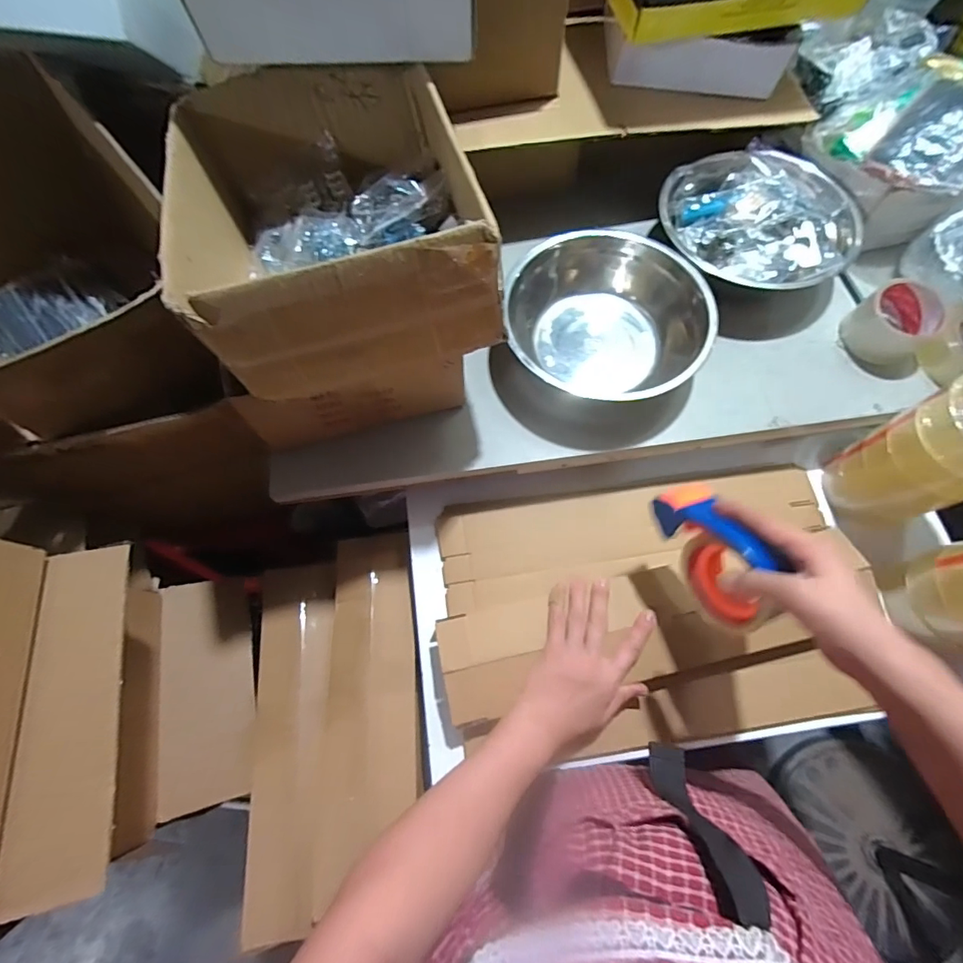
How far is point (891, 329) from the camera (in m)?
0.56
